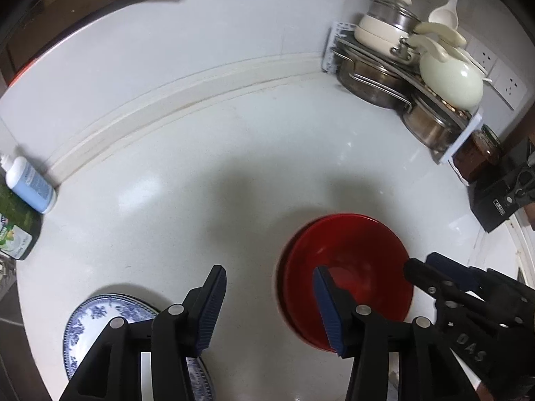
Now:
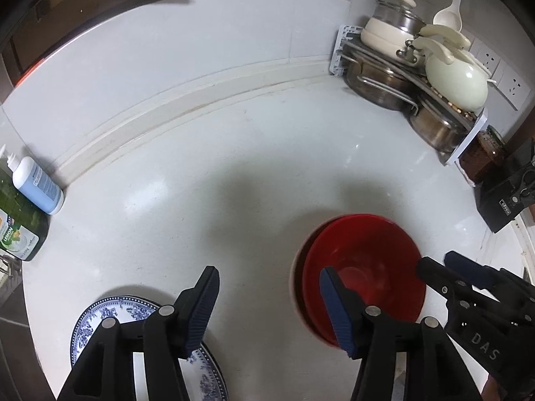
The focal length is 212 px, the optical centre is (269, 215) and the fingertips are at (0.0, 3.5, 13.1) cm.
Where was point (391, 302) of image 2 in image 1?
[380, 301]
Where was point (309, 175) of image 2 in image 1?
[304, 172]
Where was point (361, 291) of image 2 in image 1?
[351, 290]
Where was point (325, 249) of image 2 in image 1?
[310, 248]
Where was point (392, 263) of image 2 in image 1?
[378, 264]
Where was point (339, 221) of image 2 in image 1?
[325, 220]
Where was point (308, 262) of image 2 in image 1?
[290, 262]
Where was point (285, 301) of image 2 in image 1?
[270, 300]
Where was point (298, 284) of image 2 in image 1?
[280, 283]
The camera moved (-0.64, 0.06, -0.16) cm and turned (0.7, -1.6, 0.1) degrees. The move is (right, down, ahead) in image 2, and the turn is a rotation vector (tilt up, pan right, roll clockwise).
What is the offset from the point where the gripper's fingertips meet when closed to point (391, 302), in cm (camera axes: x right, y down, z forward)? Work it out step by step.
In image 1: (380, 301)
Lens distortion: too large to triangulate
Depth by eye ≈ 17.4 cm
Right of the camera ≈ 12.3 cm
Down from the camera ≈ 8.7 cm
Offset = (right, down, depth) − fingertips = (12.3, 8.7, 17.4) − (0.0, 3.5, 13.1) = (12.3, 5.2, 4.3) cm
Between the fingers? no
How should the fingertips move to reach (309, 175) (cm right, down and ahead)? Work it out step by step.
In image 1: (304, 172)
Lens distortion: small
With the camera's turn undone = (304, 172) rotated by (-0.7, 1.6, -0.1) degrees = (310, 174)
Disparity in x = 310 − 309 = 1 px, too small to triangulate
Depth by eye ≈ 30.2 cm
Right of the camera ≈ 5.8 cm
Down from the camera ≈ -5.9 cm
Offset = (right, down, depth) − fingertips = (5.8, -5.9, 30.2) − (0.0, 3.5, 13.1) = (5.8, -9.4, 17.1) cm
Between the fingers? no
